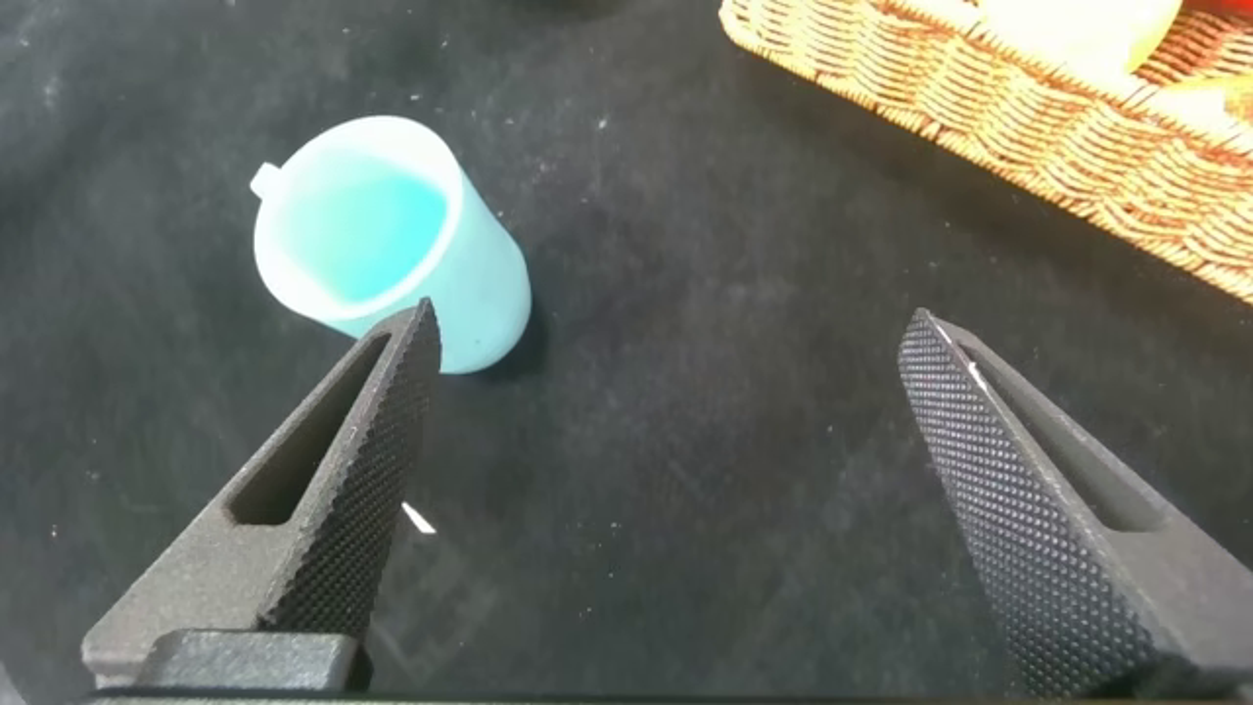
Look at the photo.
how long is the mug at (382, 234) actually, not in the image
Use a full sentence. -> Based on the photo, the length of the mug at (382, 234) is estimated at 10.9 centimeters.
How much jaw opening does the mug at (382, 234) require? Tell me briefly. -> The true width of the mug at (382, 234) is 7.2 centimeters.
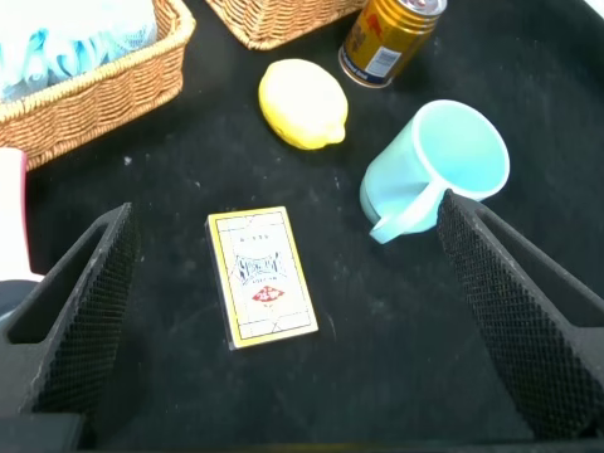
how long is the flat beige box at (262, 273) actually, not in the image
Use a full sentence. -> Based on the photo, the length of the flat beige box at (262, 273) is estimated at 9.6 centimeters.
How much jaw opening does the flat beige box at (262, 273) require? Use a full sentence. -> The true width of the flat beige box at (262, 273) is 6.1 centimeters.
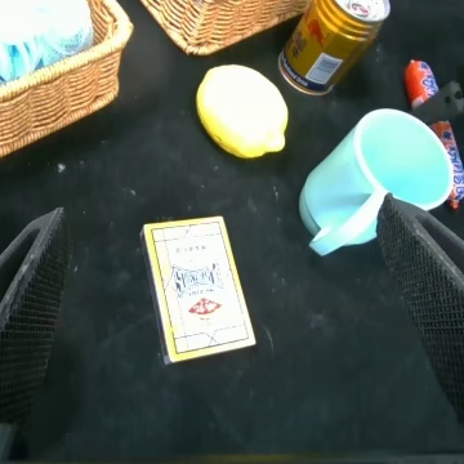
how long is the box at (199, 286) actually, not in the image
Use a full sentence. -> Based on the photo, the length of the box at (199, 286) is estimated at 9.8 centimeters.
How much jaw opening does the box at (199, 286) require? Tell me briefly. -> The true width of the box at (199, 286) is 6.3 centimeters.
